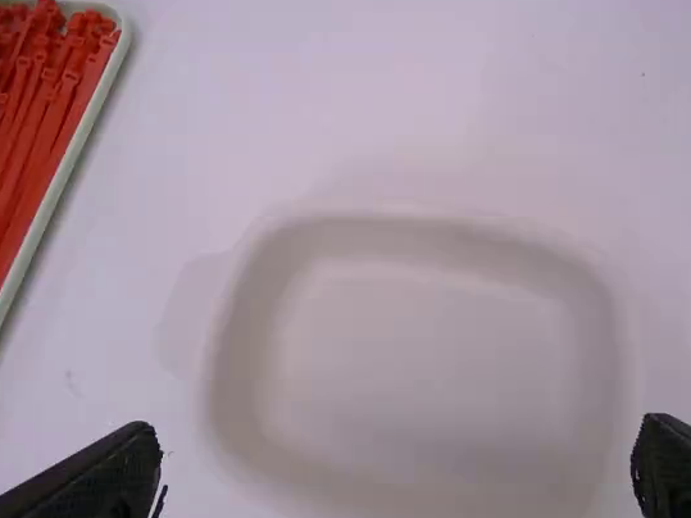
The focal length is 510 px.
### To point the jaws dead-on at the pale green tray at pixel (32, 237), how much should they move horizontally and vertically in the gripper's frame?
Left 21.9 centimetres / down 4.4 centimetres.

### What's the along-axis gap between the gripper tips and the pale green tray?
Approx. 20.4 centimetres.

